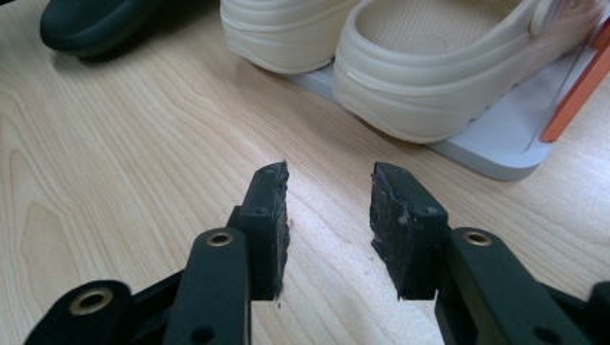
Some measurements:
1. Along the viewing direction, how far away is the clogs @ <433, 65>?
about 143 millimetres
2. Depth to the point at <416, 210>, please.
about 75 millimetres
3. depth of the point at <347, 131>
about 207 millimetres
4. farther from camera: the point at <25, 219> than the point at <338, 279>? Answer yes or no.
yes
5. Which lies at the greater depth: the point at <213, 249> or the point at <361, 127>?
the point at <361, 127>
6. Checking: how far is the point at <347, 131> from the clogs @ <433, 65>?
about 75 millimetres
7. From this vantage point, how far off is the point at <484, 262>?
about 62 millimetres
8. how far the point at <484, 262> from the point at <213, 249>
about 56 millimetres
